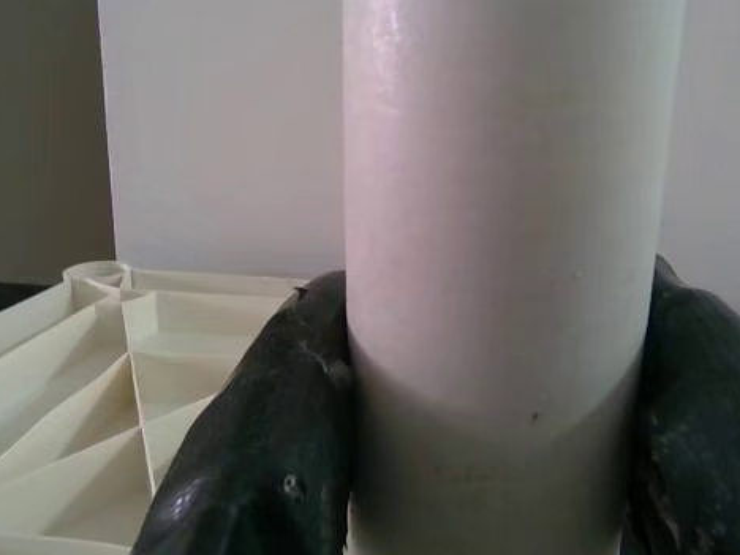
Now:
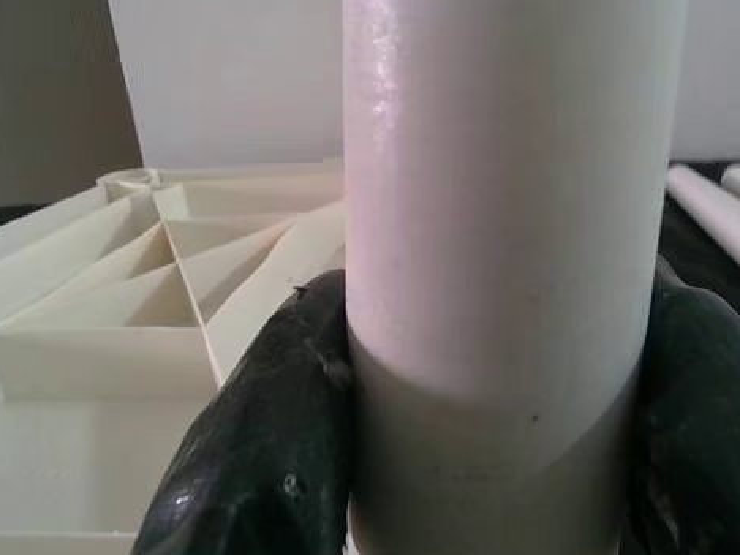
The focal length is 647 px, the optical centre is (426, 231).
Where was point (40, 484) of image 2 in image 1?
out of view
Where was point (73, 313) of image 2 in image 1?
[6, 494]
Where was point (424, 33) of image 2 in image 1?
moved
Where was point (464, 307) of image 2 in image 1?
moved
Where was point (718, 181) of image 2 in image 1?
hidden
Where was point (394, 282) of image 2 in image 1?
moved
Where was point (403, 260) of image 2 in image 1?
moved
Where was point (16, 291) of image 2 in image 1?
out of view
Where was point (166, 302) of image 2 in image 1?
[120, 484]
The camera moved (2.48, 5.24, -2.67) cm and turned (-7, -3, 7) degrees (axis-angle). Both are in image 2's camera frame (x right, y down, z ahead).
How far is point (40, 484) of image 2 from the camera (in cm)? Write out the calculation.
Match in image 1: out of view, so can't triangulate
Estimated depth ~ 21.8 cm
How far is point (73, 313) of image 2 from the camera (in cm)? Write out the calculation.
Match in image 1: (6, 494)
Lens distortion: small
Corrected for the turn = (6, 494) rotated by (7, 3, -7) degrees = (97, 443)
Shift in y = 443 - 313 = 130 px
Pixels from centre = 443 - 231 = 212 px
Depth = (focal length * move down - pixels from centre * move ahead) / shift = (647 * 5.24 - 212 * (-2.67)) / 130 = (3390.28 - (-566.04)) / 130 = 3956.32 / 130 = 30.4 cm
